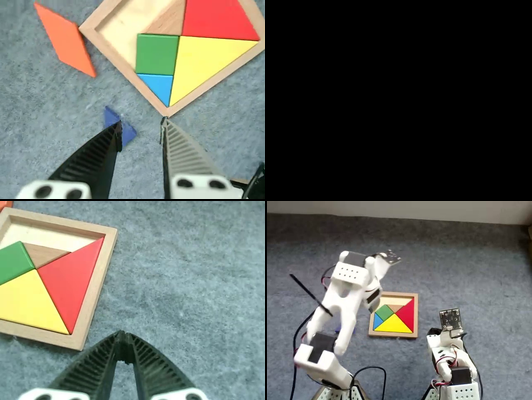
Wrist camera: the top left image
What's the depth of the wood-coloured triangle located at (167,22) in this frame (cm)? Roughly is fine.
15cm, roughly.
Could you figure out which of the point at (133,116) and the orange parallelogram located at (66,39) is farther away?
The point at (133,116), it's more distant.
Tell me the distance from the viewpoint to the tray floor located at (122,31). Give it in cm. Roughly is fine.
The tray floor located at (122,31) sits about 16cm away.
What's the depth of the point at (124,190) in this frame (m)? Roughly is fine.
Maybe 0.26m.
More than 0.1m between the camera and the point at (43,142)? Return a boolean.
True
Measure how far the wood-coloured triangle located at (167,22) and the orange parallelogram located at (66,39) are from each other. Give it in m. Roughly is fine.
approx 0.09m
